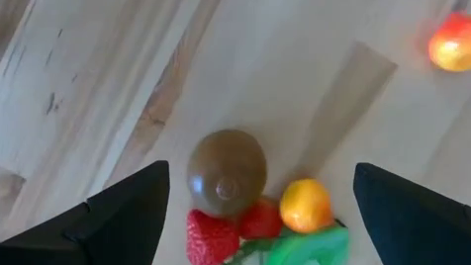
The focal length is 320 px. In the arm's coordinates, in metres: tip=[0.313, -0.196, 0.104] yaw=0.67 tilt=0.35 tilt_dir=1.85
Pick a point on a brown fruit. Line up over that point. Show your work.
Brown fruit: at (228, 161)
Going straight down, the gripper lands at: (233, 153)
Gap right in the image ~ -0.003 m
Gap up in the image ~ -0.004 m
Image right, in the arm's axes = (cos(yaw), sin(yaw)) = (cos(0.67), sin(0.67)) = (0.784, 0.621)
Image up, in the arm's axes = (-sin(yaw), cos(yaw)) = (-0.621, 0.784)
Move = gap right * image right + gap up * image up = -0.003 * (0.784, 0.621) + (-0.004) * (-0.621, 0.784) = (0.000, -0.005) m
New position = tip + move = (0.313, -0.196) + (0.000, -0.005) = (0.313, -0.201) m
Length of the move = sqrt(0.000**2 + (-0.005)**2) = 0.005 m
Lined up before moving (within 0.02 m)? 0.005 < 0.02, so yes
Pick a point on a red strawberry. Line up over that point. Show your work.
Red strawberry: at (213, 234)
Going straight down, the gripper lands at: (233, 153)
Gap right in the image ~ -0.011 m
Gap up in the image ~ -0.046 m
Image right, in the arm's axes = (cos(yaw), sin(yaw)) = (cos(0.67), sin(0.67)) = (0.784, 0.621)
Image up, in the arm's axes = (-sin(yaw), cos(yaw)) = (-0.621, 0.784)
Move = gap right * image right + gap up * image up = -0.011 * (0.784, 0.621) + (-0.046) * (-0.621, 0.784) = (0.020, -0.043) m
New position = tip + move = (0.313, -0.196) + (0.020, -0.043) = (0.333, -0.239) m
Length of the move = sqrt(0.020**2 + (-0.043)**2) = 0.047 m
Lined up before moving (within 0.02 m)? 0.047 >= 0.02, so no
